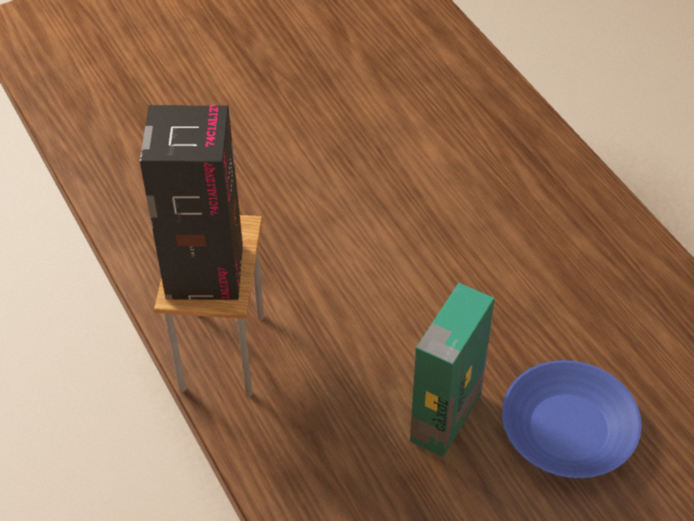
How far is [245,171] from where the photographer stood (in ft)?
5.276

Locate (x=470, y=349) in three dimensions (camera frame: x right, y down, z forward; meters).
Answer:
(0.122, 0.088, 1.254)

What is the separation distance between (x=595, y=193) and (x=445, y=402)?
44.3 centimetres

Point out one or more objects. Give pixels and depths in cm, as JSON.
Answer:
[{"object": "plate", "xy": [572, 418], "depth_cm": 136.8}]

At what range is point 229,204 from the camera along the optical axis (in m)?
1.178

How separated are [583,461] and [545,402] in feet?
0.268

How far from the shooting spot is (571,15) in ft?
9.071

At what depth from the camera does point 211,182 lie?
1.140 m

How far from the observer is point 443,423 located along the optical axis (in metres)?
1.293

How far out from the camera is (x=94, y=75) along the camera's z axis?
172.3 cm

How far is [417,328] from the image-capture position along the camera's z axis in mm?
1450

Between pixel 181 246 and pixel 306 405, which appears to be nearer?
pixel 181 246

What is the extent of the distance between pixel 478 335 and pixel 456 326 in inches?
1.35

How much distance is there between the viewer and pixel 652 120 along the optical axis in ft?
8.389

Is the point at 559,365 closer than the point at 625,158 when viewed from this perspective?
Yes

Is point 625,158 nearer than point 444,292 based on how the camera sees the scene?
No

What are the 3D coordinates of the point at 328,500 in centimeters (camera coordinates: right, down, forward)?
(-1.9, 24.7, 131.1)

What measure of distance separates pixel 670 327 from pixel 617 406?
0.457ft
